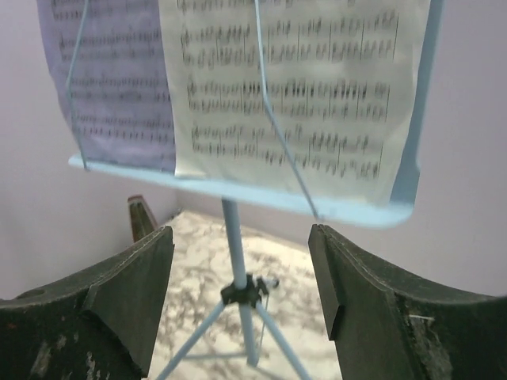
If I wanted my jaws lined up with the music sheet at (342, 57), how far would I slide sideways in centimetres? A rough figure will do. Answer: 7 right
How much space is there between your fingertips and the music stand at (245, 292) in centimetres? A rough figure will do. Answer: 33
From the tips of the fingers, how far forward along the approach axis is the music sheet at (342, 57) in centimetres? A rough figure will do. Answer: 13
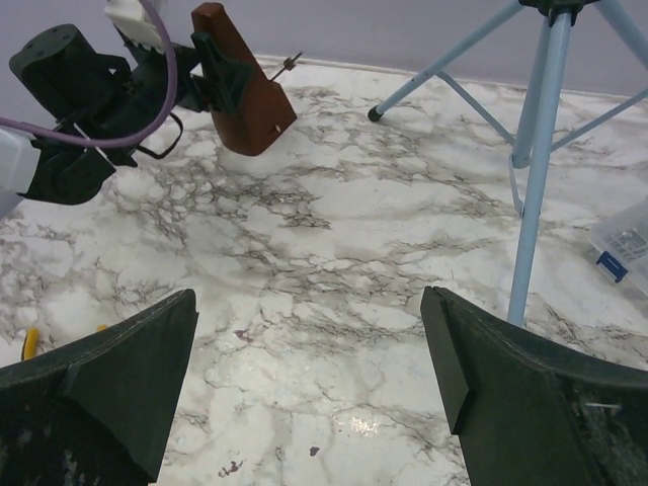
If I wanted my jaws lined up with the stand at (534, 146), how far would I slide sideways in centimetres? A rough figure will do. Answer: 18 right
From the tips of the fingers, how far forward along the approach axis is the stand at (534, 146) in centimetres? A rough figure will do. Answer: 19
